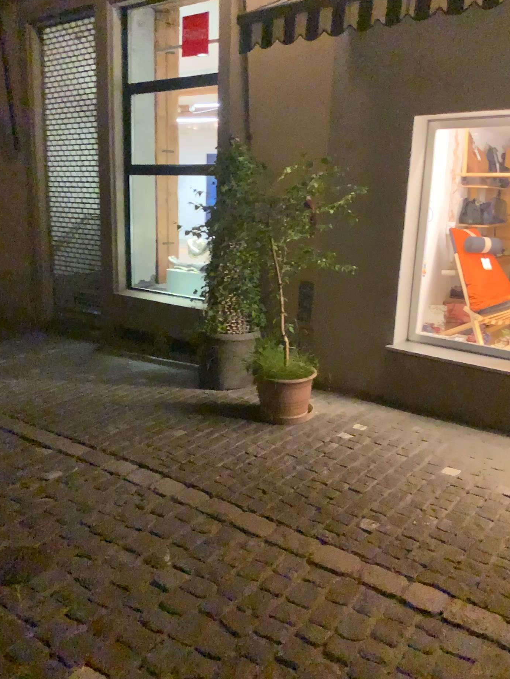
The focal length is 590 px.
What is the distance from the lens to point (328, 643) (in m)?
2.26

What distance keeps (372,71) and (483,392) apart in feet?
8.42

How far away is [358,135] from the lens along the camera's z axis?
4.67 m

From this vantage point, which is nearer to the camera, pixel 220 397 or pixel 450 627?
pixel 450 627

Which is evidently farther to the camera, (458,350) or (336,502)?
(458,350)

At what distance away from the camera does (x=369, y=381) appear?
489 centimetres

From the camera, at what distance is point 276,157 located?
4878 mm

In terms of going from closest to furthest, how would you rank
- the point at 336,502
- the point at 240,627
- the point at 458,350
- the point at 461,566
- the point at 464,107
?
the point at 240,627, the point at 461,566, the point at 336,502, the point at 464,107, the point at 458,350

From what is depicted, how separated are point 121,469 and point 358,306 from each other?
2349 millimetres

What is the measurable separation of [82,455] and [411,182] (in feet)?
10.1

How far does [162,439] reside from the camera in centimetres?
416

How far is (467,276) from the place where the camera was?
4.77 meters

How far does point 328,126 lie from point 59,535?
12.0 feet

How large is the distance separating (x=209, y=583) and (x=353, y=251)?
3033mm

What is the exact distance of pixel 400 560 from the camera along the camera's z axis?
277 centimetres

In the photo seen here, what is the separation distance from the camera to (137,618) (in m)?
2.37

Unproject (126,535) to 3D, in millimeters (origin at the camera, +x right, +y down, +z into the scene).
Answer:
(-642, 983, 2953)

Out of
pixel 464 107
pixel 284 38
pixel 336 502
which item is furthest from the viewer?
pixel 464 107

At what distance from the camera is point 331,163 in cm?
477

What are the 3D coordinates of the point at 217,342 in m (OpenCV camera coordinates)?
(-0.30, 0.02, 4.78)

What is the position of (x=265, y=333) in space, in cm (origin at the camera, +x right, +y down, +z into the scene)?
(8, -4, 470)

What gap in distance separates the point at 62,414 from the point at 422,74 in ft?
12.2

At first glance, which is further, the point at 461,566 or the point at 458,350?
the point at 458,350
